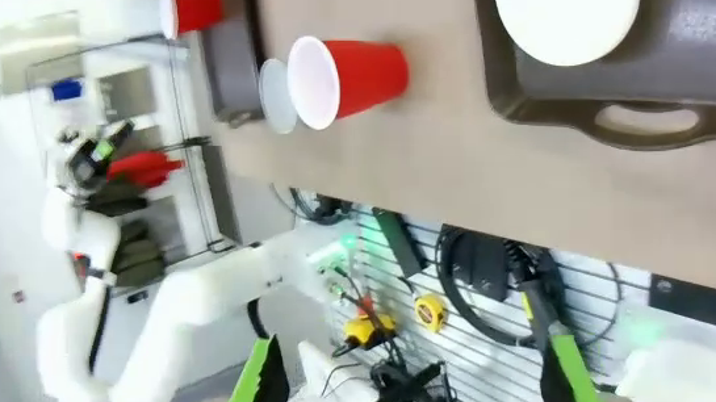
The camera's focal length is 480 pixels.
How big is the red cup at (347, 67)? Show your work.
Real size ≈ 12.9 cm
Endpoints: (291, 92), (397, 46)
Size in the image = √((397 − 291)² + (92 − 46)²) = 116 px
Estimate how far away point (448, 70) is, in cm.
47.1
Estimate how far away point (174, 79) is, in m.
3.471
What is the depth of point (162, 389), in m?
0.817
